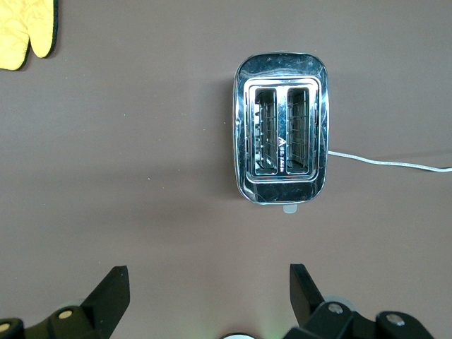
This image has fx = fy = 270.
Query: Right or left: which way to slide the gripper toward the empty toaster @ <282, 148>?
Result: The answer is right.
Query: vertical distance from gripper axis to the empty toaster @ <282, 148> (tool frame)?
Result: Nudge it 6.2 centimetres up.
Query: What's the approach-axis offset to the empty toaster @ <282, 148> from the fingertips?
Result: Around 29.9 centimetres to go.
